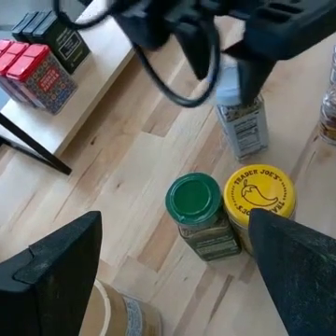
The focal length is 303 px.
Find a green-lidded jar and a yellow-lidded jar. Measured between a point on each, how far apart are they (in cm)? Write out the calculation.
Green-lidded jar: at (194, 201), depth ≈ 23.3 cm
Yellow-lidded jar: at (262, 190), depth ≈ 21.5 cm
Gap across the image ≈ 4.6 cm
Depth gap = 23.3 - 21.5 = 1.8 cm
Total distance = sqrt(gap across the image^2 + depth gap^2) = sqrt(4.6^2 + 1.8^2) = 4.9 cm
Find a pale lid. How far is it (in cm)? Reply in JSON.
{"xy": [227, 94], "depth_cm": 27.5}
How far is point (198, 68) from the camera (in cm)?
30.5
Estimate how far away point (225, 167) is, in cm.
36.0
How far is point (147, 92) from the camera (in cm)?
48.3
